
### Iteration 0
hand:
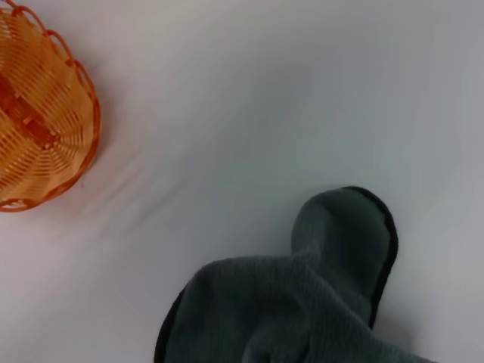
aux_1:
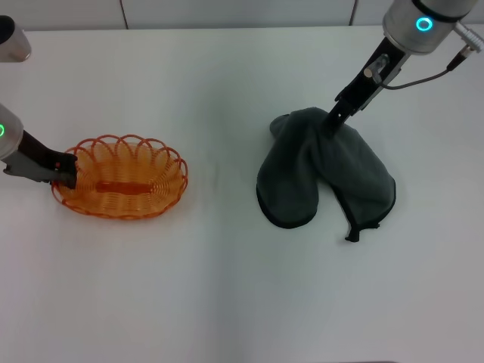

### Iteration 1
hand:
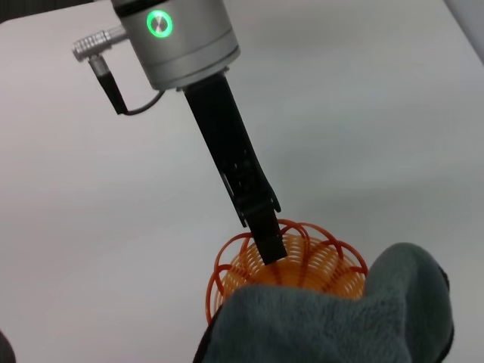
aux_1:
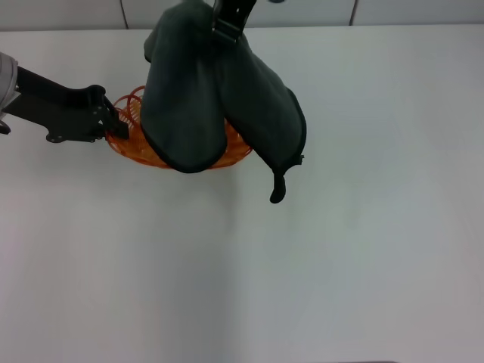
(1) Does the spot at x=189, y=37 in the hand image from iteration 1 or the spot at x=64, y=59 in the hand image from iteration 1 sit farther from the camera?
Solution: spot at x=64, y=59 in the hand image from iteration 1
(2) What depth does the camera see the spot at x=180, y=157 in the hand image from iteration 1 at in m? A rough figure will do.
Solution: 0.47
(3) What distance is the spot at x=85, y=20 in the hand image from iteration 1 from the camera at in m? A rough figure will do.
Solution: 0.51
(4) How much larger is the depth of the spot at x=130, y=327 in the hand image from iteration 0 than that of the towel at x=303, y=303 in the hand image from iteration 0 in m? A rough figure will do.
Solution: 0.11
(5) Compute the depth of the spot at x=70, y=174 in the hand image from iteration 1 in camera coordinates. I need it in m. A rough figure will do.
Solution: 0.47
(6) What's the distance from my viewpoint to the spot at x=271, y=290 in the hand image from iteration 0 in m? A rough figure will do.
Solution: 0.25
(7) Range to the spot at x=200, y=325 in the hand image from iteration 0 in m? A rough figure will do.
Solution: 0.31
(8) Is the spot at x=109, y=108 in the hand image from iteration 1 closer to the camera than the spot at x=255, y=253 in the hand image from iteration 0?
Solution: nope
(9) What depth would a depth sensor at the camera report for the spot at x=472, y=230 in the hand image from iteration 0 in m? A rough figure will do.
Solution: 0.34
